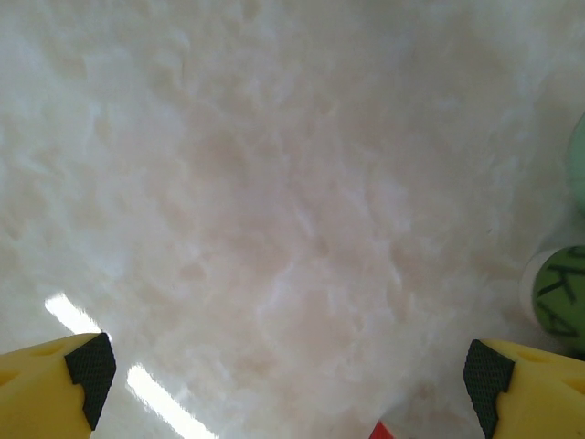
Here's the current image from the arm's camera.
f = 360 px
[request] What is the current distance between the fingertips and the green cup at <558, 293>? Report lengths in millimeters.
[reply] 204 mm.
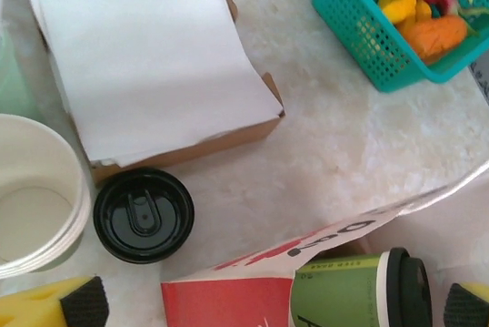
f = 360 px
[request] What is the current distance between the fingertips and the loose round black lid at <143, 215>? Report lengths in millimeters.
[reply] 276 mm.
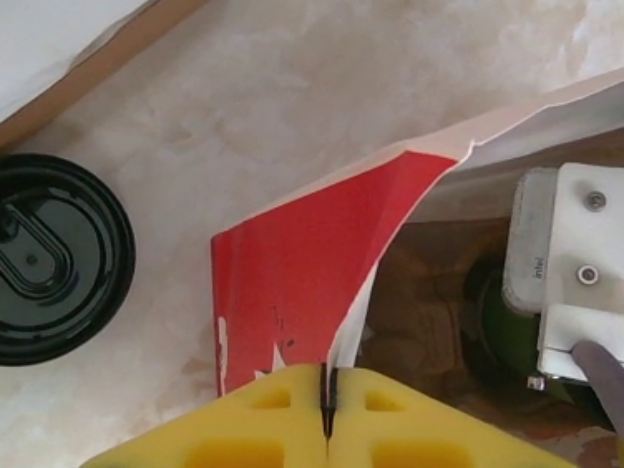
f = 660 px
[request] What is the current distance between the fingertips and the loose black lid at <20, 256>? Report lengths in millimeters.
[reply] 235 mm.
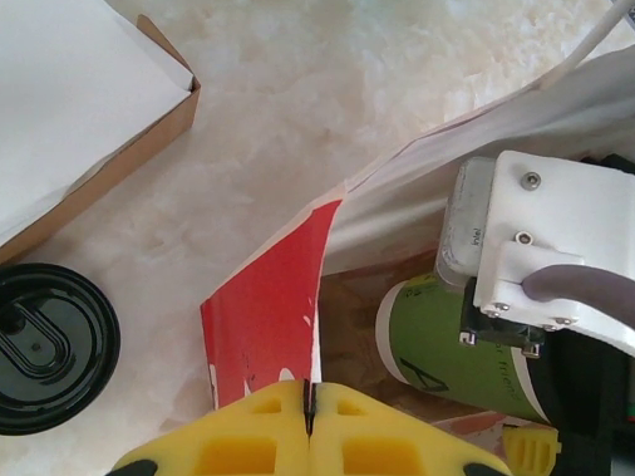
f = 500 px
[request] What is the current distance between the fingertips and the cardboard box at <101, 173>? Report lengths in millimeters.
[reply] 234 mm.
